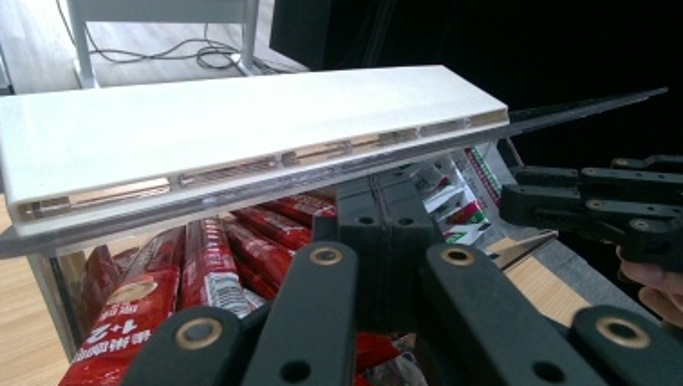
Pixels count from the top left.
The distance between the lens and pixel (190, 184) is 14.9 cm.
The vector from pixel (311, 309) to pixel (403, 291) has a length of 3.6 cm.
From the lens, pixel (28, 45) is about 182.7 cm away.
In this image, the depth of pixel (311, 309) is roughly 6.2 cm.
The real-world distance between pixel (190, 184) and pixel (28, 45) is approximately 228.6 cm.
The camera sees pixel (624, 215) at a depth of 19.0 cm.
